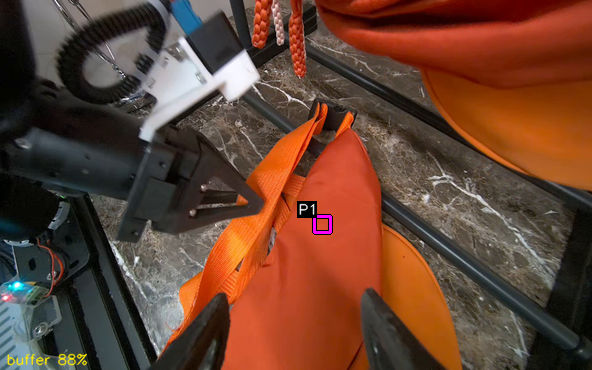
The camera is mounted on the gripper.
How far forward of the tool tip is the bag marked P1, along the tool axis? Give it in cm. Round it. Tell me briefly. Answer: Around 11 cm to go.
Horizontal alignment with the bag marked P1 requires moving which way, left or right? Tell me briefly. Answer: Going by the photo, right.
